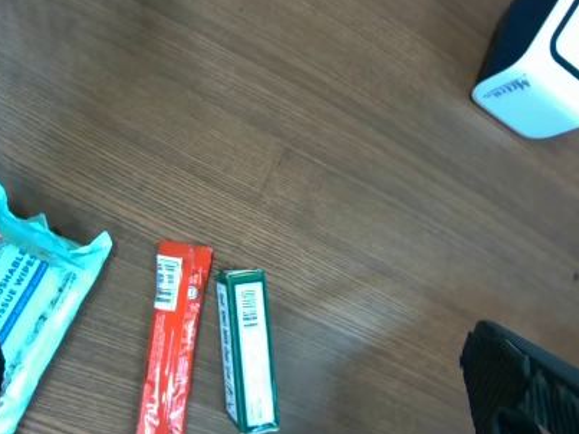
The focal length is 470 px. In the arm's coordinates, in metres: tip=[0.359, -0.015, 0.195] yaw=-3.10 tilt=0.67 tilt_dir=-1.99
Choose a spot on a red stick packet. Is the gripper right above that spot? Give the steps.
Red stick packet: pixel (184, 260)
Spot straight below the gripper: (122, 278)
Gap right in the picture ≈ 0.036 m
Gap up in the picture ≈ 0.010 m
Picture right, in the arm's axes = (cos(yaw), sin(yaw)) = (cos(-3.10), sin(-3.10)) = (-0.999, -0.042)
Picture up, in the arm's axes = (-sin(yaw), cos(yaw)) = (0.042, -0.999)
Move = gap right × picture right + gap up × picture up = 0.036 × (-0.999, -0.042) + 0.010 × (0.042, -0.999) = (-0.036, -0.012) m
New position = tip + move = (0.359, -0.015) + (-0.036, -0.012) = (0.323, -0.027) m
Distance to move = √((-0.036)² + (-0.012)²) = 0.038 m
Lined up (within 0.02 m)? 0.038 ≥ 0.02, so no
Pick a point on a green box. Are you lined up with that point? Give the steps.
Green box: pixel (252, 398)
Spot straight below the gripper: (122, 278)
Gap right in the picture ≈ 0.073 m
Gap up in the picture ≈ -0.069 m
Picture right, in the arm's axes = (cos(yaw), sin(yaw)) = (cos(-3.10), sin(-3.10)) = (-0.999, -0.042)
Picture up, in the arm's axes = (-sin(yaw), cos(yaw)) = (0.042, -0.999)
Move = gap right × picture right + gap up × picture up = 0.073 × (-0.999, -0.042) + (-0.069) × (0.042, -0.999) = (-0.076, 0.066) m
New position = tip + move = (0.359, -0.015) + (-0.076, 0.066) = (0.283, 0.051) m
Distance to move = √((-0.076)² + 0.066²) = 0.101 m
Lined up (within 0.02 m)? 0.101 ≥ 0.02, so no
